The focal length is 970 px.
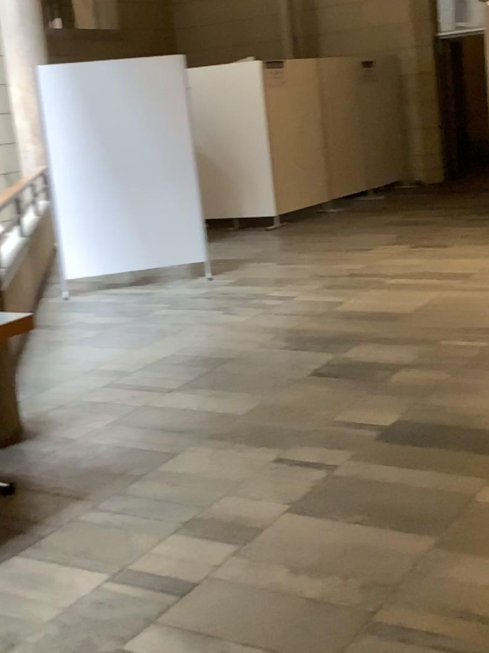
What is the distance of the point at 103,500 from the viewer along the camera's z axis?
3.89 m

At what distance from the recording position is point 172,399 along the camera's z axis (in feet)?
16.3

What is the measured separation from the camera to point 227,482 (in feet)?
12.9

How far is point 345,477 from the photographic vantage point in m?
3.86

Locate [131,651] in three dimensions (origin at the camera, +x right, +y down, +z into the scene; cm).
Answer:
(-31, 90, 283)

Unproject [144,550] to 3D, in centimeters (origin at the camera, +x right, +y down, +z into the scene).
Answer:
(-34, 76, 343)

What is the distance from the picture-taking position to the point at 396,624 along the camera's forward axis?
2808 millimetres

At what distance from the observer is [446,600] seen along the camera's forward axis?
2899 mm

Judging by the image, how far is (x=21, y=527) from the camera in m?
3.74

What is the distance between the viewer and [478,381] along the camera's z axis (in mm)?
4771

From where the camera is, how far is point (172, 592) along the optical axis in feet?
10.3
